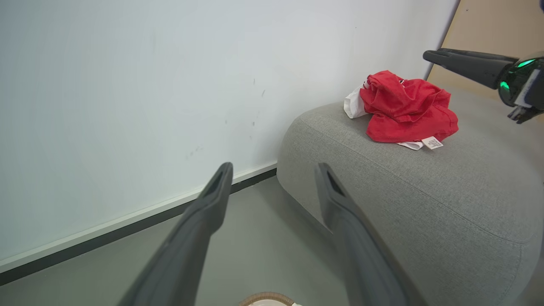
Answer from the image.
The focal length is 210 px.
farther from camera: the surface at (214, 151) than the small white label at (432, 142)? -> yes
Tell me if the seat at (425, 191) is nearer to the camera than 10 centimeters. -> no
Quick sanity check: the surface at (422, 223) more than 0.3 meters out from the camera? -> yes
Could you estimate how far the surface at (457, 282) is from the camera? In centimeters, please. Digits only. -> 32
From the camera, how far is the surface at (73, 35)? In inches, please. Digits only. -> 13
